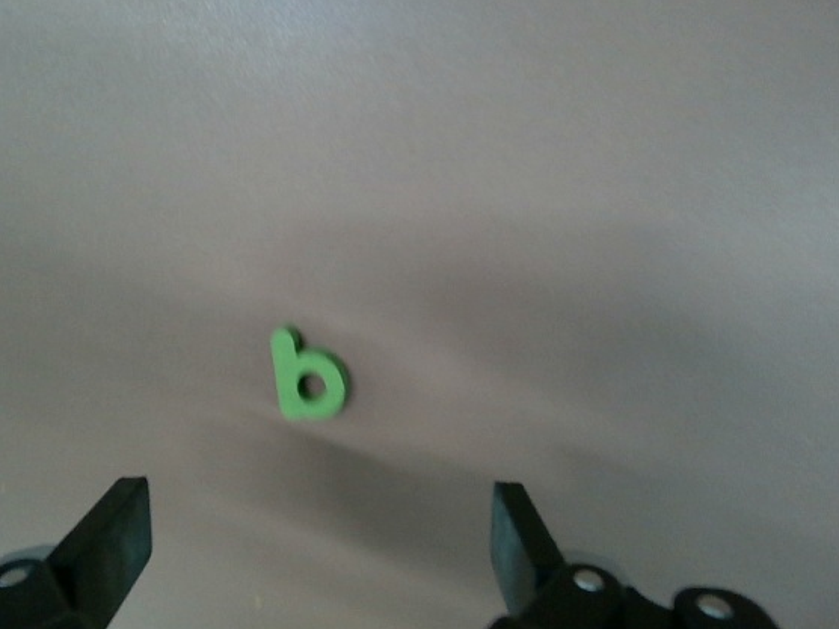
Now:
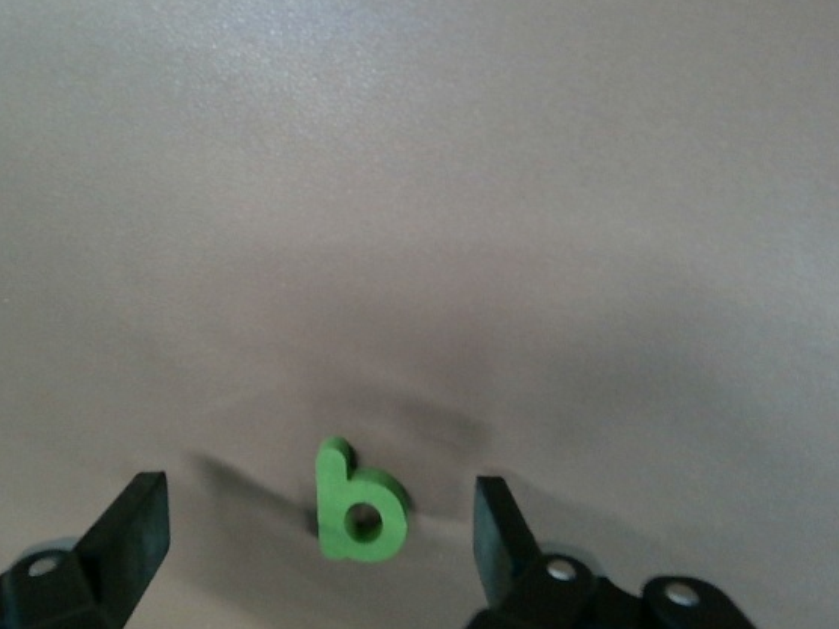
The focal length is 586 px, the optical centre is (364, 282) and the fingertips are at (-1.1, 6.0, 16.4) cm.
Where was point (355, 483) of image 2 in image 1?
[303, 356]
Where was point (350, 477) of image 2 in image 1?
[299, 353]
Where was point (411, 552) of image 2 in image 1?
[355, 420]
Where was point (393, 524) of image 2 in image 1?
[334, 388]
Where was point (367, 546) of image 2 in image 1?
[315, 406]
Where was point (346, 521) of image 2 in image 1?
[298, 388]
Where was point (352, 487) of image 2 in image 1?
[300, 360]
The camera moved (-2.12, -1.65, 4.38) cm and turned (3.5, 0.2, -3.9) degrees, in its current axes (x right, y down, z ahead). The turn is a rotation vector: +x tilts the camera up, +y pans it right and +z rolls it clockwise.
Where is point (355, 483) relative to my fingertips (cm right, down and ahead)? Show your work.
Match in image 1: (303, 356)
Lens distortion: small
With the camera's turn undone = (303, 356) rotated by (-3.5, -0.2, 3.9) degrees = (294, 388)
Disparity in y = 388 - 483 = -95 px
Pixels from centre = 388 - 282 = 106 px
Depth = (focal length · move down - pixels from centre · move ahead) / disparity = (586 · (-1.65) - 106 · 4.38) / (-95) = (-966.9 - 464.28) / (-95) = -1431.18 / (-95) = 15.1 cm
Right of the camera = (x - centre x) · depth / focal length = (355 - 364) · 15.1 / 586 = -0.2 cm
Down from the camera = (y - centre y) · depth / focal length = (483 - 282) · 15.1 / 586 = 5.2 cm
Offset = (right, down, depth) - fingertips = (-0.2, 5.2, 15.1) - (-1.1, 6.0, 16.4) = (0.9, -0.8, -1.3) cm
Between the fingers? yes
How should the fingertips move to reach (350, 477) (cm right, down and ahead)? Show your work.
Match in image 1: (299, 353)
Lens distortion: small
With the camera's turn undone = (299, 353) rotated by (-3.5, -0.2, 3.9) degrees = (290, 385)
Disparity in y = 385 - 477 = -92 px
Pixels from centre = 385 - 282 = 103 px
Depth = (focal length · move down - pixels from centre · move ahead) / disparity = (586 · (-1.65) - 103 · 4.38) / (-92) = (-966.9 - 451.14) / (-92) = -1418.04 / (-92) = 15.4 cm
Right of the camera = (x - centre x) · depth / focal length = (350 - 364) · 15.4 / 586 = -0.4 cm
Down from the camera = (y - centre y) · depth / focal length = (477 - 282) · 15.4 / 586 = 5.1 cm
Offset = (right, down, depth) - fingertips = (-0.4, 5.1, 15.4) - (-1.1, 6.0, 16.4) = (0.7, -0.9, -1.0) cm
Between the fingers? yes
